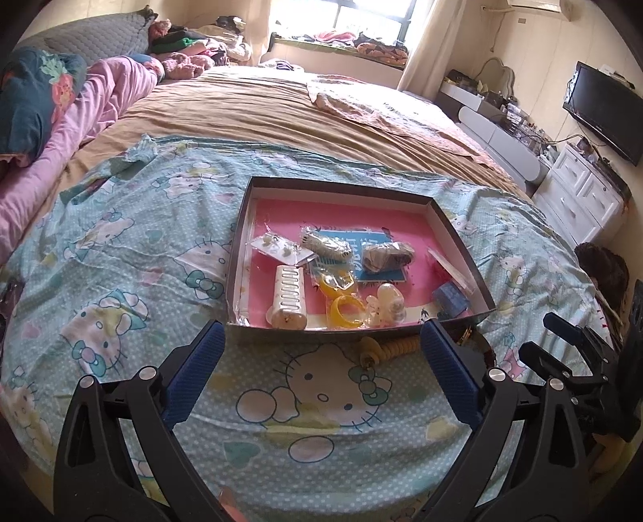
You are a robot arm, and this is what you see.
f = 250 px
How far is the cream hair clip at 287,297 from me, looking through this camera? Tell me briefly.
It's 0.203 metres away.
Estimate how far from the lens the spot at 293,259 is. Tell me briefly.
About 0.254 metres.
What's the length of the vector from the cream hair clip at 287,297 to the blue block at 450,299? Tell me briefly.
approx 0.189 metres
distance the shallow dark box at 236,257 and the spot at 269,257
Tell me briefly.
Straight line: 0.046 metres.
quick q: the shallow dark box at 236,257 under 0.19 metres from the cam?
No.
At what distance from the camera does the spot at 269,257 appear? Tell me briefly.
About 0.282 metres.
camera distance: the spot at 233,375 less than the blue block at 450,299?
Yes.
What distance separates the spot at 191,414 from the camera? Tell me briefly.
About 0.152 metres.
